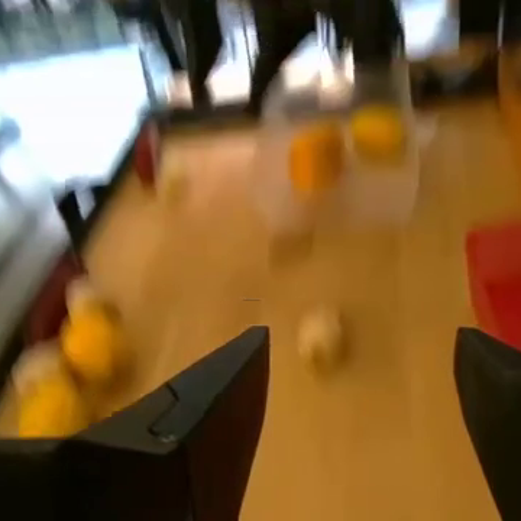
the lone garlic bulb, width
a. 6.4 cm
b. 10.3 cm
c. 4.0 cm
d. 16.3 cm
c.
